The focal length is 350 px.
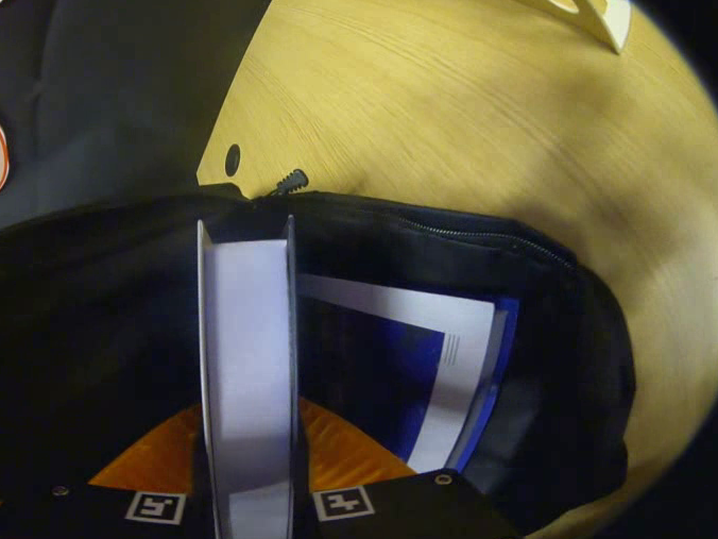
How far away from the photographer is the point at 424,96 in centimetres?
24.0

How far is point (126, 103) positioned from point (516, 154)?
0.516 metres

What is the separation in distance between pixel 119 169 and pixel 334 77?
0.438 meters

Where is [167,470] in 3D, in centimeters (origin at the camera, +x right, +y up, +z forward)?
(-5.0, -7.0, 7.4)

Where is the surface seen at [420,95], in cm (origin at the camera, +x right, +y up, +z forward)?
(6.2, 15.5, 24.3)

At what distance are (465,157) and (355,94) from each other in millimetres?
140

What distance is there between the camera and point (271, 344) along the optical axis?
11.5 cm

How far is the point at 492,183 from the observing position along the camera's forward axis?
0.709 ft

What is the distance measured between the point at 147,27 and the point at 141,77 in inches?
3.81

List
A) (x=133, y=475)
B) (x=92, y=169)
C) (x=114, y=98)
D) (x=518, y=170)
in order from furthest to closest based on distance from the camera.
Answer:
(x=92, y=169), (x=114, y=98), (x=518, y=170), (x=133, y=475)

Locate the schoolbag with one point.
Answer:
(3,351)

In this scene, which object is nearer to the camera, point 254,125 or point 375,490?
point 375,490

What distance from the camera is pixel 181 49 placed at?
1.124ft

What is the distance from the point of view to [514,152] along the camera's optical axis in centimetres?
19.9

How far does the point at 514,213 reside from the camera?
0.207 m

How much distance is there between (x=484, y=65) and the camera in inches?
7.67

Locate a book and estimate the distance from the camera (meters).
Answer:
(246, 371), 0.111 meters

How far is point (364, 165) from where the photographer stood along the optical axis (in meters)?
0.297

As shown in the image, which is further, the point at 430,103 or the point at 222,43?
the point at 222,43
